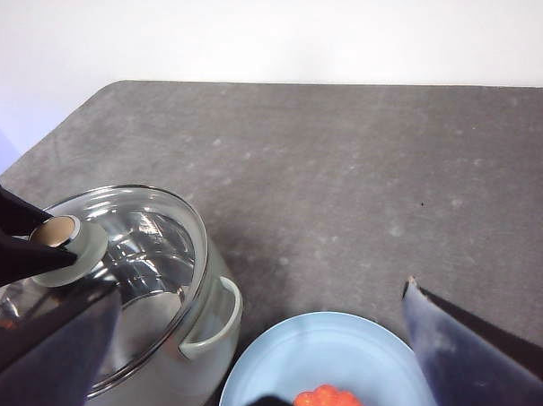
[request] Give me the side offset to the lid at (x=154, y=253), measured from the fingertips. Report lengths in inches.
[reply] 5.1 inches to the left
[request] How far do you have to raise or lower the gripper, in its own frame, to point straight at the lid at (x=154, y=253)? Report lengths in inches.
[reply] 5.8 inches down
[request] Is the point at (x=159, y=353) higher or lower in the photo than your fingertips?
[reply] lower
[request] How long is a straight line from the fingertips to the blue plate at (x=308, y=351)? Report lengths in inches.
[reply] about 12.4 inches
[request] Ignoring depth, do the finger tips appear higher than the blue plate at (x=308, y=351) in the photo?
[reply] yes
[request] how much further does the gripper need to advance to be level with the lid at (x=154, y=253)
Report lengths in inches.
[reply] about 12.6 inches
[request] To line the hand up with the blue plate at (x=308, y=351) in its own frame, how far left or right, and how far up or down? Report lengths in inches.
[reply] 1.9 inches to the right and 8.4 inches down
